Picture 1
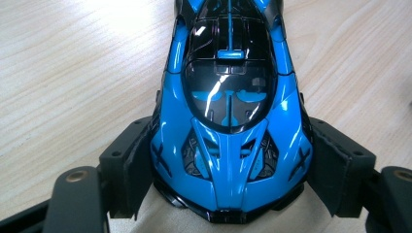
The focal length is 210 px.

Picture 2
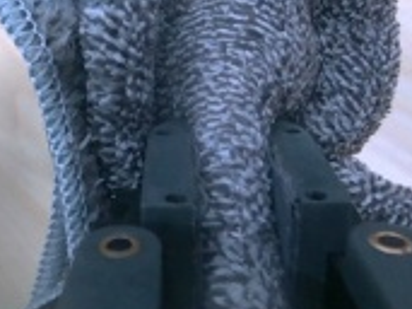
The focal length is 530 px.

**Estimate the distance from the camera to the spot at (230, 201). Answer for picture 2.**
~3.3 in

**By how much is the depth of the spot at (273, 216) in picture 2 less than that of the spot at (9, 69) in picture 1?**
2.0 in

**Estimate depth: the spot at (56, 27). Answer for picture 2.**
~3.5 in

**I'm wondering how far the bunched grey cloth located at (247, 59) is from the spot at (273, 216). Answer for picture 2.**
~1.1 in

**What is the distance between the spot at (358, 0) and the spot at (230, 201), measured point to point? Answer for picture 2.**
~2.0 in

